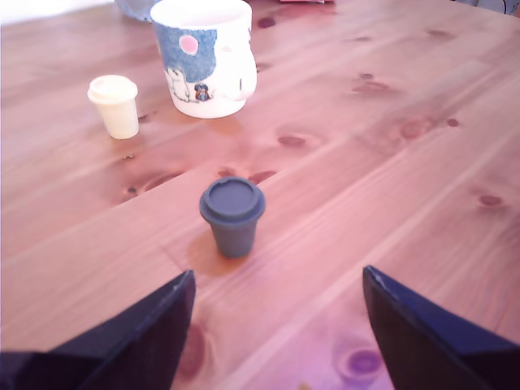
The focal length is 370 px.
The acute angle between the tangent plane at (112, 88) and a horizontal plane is 6°.
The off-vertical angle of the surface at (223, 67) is 3°.
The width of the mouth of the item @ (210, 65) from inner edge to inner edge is 7.4 cm.
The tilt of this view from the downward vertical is 47°.
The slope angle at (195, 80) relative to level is 86°.
